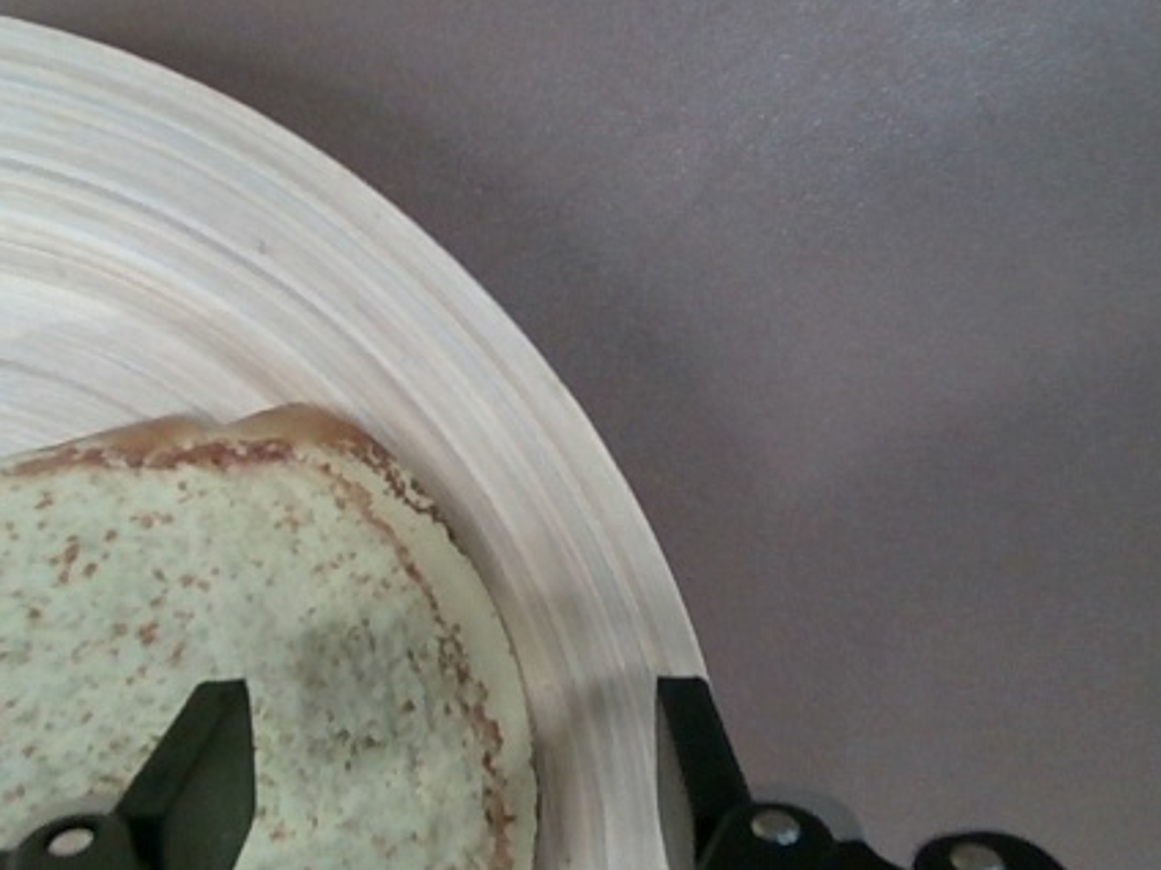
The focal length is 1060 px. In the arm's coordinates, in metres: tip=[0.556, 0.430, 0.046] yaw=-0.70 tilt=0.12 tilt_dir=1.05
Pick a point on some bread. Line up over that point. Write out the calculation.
Bread: at (50, 660)
Going straight down, the gripper lands at: (454, 708)
Offset right in the image ≈ -0.068 m
Offset up in the image ≈ 0.007 m
Image right, in the arm's axes = (cos(yaw), sin(yaw)) = (cos(-0.70), sin(-0.70)) = (0.765, -0.644)
Image up, in the arm's axes = (-sin(yaw), cos(yaw)) = (0.644, 0.765)
Move = offset right × image right + offset up × image up = -0.068 × (0.765, -0.644) + 0.007 × (0.644, 0.765) = (-0.048, 0.049) m
Target = tip + move = (0.556, 0.430) + (-0.048, 0.049) = (0.508, 0.479) m
Distance to move = √((-0.048)² + 0.049²) = 0.069 m
Lined up to begin with (within 0.02 m)? 0.069 ≥ 0.02, so no
